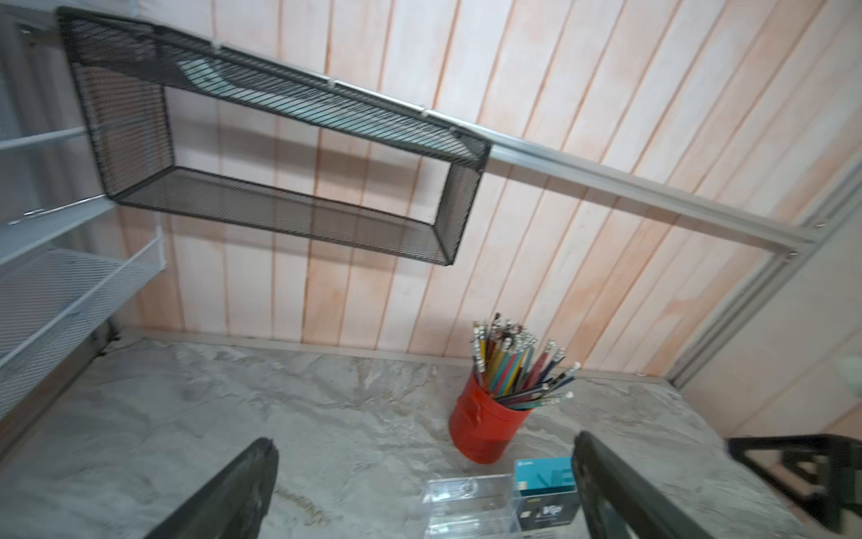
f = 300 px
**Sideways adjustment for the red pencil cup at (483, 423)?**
8.6 centimetres right or so.

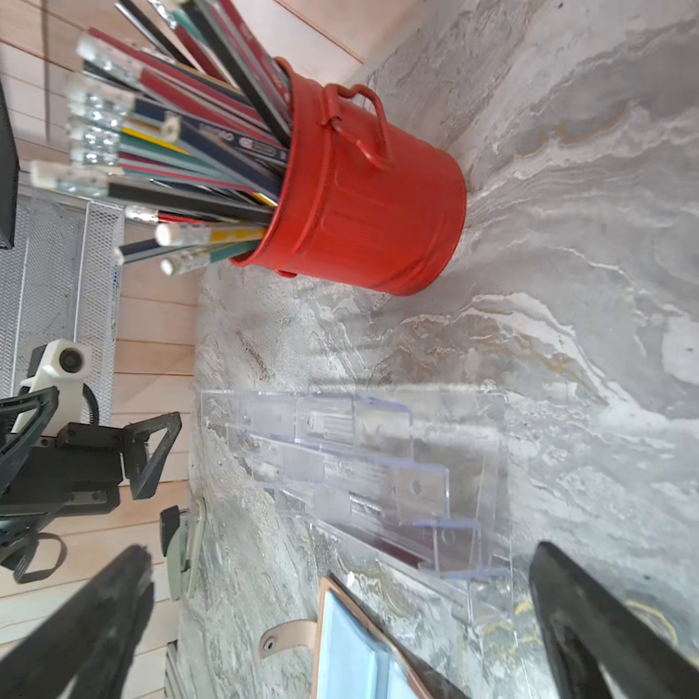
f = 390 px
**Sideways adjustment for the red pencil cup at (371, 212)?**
1.9 centimetres right or so.

